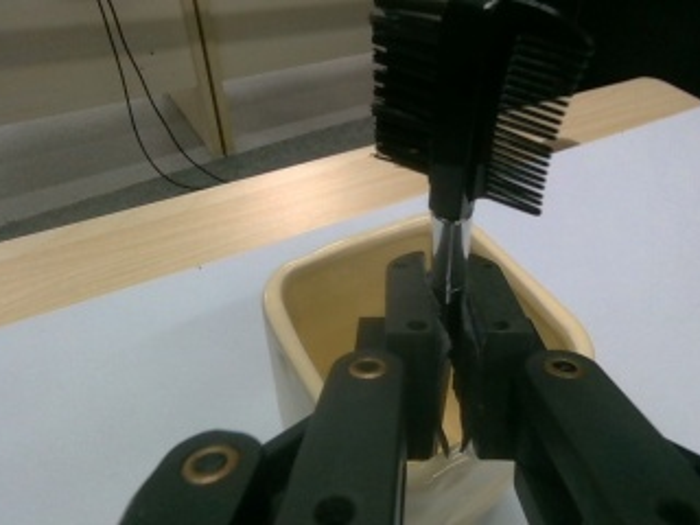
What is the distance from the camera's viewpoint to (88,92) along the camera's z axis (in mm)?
1182

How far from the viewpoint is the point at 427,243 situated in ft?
0.58

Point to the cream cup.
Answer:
(302, 318)

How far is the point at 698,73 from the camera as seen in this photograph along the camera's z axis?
96.9cm

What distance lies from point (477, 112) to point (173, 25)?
1324 mm

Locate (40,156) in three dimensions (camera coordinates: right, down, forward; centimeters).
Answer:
(-80.4, -27.8, 131.6)

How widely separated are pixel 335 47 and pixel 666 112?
1141 mm

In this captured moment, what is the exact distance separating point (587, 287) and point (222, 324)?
22.5 cm

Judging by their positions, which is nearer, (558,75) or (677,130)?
(558,75)

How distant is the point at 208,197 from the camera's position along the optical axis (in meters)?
0.38

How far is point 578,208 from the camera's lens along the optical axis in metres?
0.35

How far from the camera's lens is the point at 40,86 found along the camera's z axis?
3.702 ft

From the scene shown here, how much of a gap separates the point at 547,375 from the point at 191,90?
4.623ft

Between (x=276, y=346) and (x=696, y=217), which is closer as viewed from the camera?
(x=276, y=346)

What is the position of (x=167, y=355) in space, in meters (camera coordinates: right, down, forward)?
(-0.094, 0.048, 0.255)

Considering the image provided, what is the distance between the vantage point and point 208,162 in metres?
1.48

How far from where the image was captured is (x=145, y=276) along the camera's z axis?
1.052 ft
